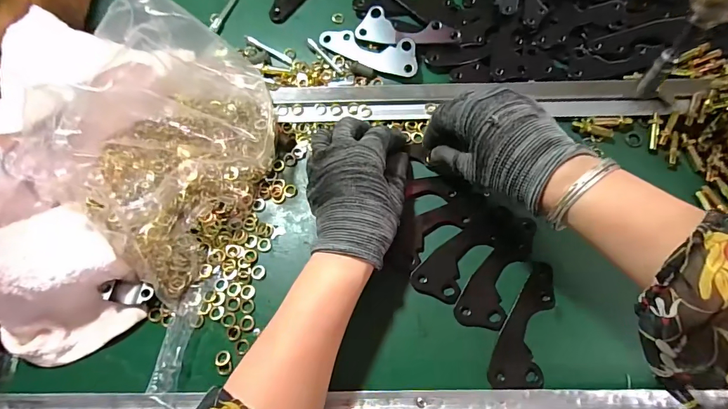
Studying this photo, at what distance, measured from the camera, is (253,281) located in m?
0.343

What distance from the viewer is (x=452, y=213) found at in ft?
1.162

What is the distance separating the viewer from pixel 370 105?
1.287ft

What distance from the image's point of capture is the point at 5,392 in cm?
32.3

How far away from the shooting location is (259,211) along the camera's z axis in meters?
0.368

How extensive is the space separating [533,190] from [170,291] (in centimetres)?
30.2

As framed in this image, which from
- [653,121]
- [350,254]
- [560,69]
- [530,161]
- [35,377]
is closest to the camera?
[530,161]

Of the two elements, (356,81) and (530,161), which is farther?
(356,81)

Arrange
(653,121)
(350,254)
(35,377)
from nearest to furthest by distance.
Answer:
(350,254), (35,377), (653,121)

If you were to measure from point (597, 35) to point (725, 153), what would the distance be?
0.174 meters

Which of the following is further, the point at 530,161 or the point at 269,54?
the point at 269,54

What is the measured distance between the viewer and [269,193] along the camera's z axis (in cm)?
37.2

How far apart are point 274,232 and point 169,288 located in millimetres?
99

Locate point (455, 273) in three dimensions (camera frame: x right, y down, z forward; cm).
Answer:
(8.0, 6.1, 33.3)

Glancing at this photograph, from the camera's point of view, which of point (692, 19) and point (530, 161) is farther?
point (692, 19)

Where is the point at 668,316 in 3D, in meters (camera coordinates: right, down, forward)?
(0.170, 0.063, 0.204)

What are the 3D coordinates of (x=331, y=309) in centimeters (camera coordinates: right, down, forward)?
(-2.3, 7.5, 27.3)

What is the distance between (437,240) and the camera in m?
0.345

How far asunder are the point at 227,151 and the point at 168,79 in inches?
2.85

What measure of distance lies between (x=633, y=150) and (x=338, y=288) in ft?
1.036

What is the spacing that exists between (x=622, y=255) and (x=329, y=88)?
30.2 cm

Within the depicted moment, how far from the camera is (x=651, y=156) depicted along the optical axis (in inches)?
14.29

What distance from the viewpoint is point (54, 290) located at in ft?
1.025
